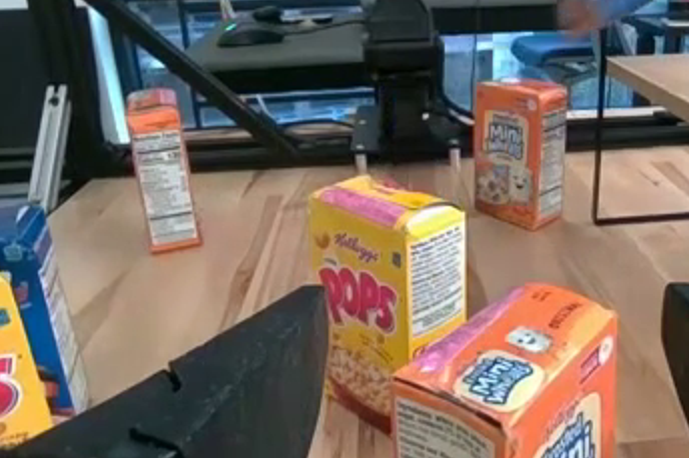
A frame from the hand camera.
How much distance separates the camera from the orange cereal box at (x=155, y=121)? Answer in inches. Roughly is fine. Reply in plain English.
From where the picture was taken, the orange cereal box at (x=155, y=121) is about 20 inches away.
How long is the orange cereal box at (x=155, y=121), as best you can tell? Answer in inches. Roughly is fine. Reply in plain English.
Measured along its longest side, the orange cereal box at (x=155, y=121) is about 5 inches.
